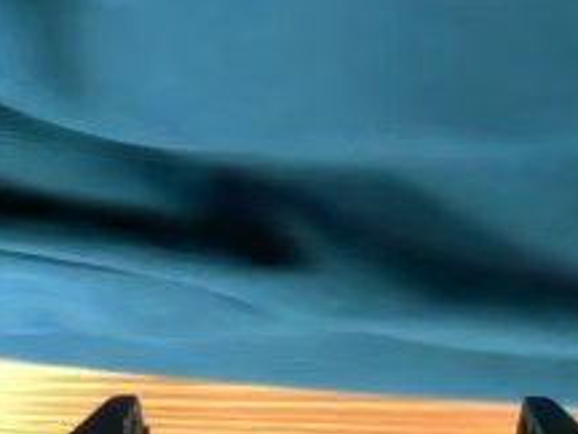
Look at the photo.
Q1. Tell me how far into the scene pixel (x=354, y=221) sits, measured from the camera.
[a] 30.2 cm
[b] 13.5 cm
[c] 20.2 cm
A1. [c] 20.2 cm

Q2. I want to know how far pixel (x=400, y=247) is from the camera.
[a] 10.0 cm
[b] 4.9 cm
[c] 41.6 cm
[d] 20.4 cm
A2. [d] 20.4 cm

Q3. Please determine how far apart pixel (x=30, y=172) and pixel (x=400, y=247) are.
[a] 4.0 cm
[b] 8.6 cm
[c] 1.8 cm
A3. [b] 8.6 cm

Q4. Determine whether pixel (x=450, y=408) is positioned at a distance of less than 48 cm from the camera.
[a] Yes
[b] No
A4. [a] Yes

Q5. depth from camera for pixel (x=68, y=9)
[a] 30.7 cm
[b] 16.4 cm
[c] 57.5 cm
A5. [b] 16.4 cm

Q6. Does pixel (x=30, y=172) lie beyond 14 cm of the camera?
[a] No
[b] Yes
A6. [b] Yes

